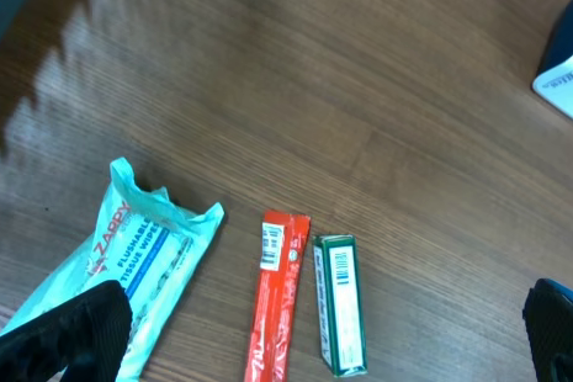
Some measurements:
Figure out the three-component gripper-frame offset to the green box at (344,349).
a. 0.010 metres right / 0.164 metres up / 0.118 metres forward b. 0.010 metres right / 0.164 metres down / 0.118 metres forward
b
Is the red stick packet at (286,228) on the left or right of the gripper as seen in the photo?
a. right b. left
b
Forward gap along the gripper's pointing direction between gripper tips and the red stick packet?
a. 0.116 metres b. 0.173 metres c. 0.259 metres
b
